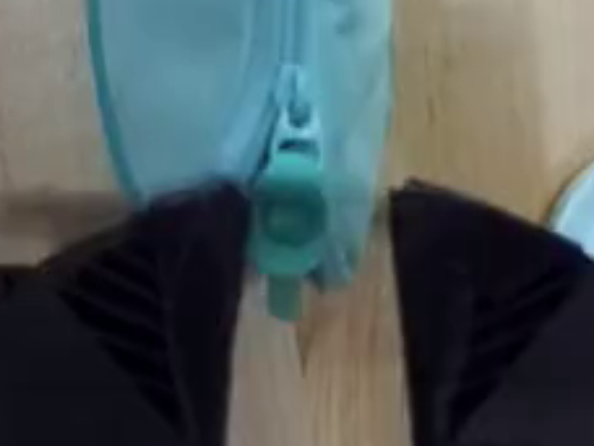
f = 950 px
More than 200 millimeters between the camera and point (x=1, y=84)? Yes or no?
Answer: Yes.
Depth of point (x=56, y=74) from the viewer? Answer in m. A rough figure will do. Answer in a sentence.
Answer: Looking through the camera, point (x=56, y=74) is about 0.28 meters away.
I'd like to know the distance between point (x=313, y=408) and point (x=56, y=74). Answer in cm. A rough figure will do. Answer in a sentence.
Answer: Point (x=313, y=408) and point (x=56, y=74) sit about 13 centimeters from each other.
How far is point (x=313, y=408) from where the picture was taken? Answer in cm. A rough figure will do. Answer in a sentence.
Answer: From where the picture was taken, point (x=313, y=408) is about 31 centimeters away.
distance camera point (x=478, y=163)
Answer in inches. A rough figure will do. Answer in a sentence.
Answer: The camera is separated from point (x=478, y=163) by 12 inches.
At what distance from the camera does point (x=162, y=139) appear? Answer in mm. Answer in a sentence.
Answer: The camera sees point (x=162, y=139) at a depth of 235 millimeters.
